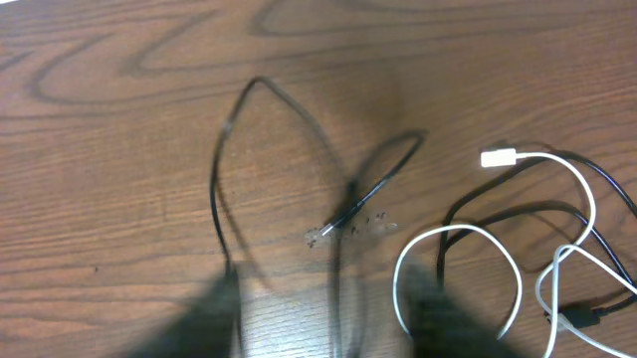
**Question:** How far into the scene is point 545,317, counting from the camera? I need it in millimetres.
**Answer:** 265 millimetres

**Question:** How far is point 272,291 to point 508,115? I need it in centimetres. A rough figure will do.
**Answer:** 26 centimetres

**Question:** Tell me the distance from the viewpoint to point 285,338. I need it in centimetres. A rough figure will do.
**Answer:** 28 centimetres

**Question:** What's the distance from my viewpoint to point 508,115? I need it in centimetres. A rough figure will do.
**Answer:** 29 centimetres

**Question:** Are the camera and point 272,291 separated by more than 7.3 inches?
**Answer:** Yes

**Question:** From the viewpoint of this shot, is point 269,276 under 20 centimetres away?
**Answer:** No

